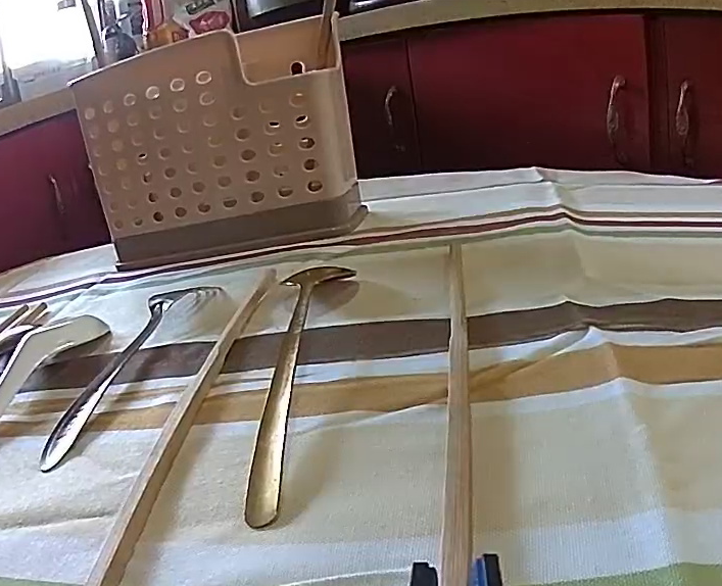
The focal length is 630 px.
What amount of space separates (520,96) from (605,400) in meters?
0.677

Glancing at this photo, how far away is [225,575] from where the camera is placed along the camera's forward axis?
141 millimetres

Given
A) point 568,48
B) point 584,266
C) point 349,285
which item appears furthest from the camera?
point 568,48

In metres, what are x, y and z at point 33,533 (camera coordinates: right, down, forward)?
(-0.109, 0.070, 0.172)

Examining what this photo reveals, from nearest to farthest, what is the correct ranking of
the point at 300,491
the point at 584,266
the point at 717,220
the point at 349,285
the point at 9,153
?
the point at 300,491
the point at 584,266
the point at 349,285
the point at 717,220
the point at 9,153

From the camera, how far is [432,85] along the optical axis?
0.872 m

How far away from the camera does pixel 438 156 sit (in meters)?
0.911

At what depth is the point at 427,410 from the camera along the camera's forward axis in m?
0.193

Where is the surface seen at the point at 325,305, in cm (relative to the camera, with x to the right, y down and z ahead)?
(-1.7, 0.6, 29.1)

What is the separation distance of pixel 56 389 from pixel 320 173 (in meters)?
0.208

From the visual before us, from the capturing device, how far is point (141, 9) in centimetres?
137.3

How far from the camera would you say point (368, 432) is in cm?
18.8

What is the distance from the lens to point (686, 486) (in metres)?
0.137

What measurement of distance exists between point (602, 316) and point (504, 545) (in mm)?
124

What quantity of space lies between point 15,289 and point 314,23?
32.7 cm

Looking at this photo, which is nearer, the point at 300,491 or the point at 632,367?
the point at 300,491

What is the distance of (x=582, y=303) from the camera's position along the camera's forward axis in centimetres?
24.2

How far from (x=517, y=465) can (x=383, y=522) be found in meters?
0.040

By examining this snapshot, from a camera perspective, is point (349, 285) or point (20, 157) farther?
point (20, 157)

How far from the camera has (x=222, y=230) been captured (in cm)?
41.7

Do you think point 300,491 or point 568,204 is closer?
point 300,491

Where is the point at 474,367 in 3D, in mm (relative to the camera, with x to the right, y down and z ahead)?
(39, 25, 212)

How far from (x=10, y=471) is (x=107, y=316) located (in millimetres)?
145
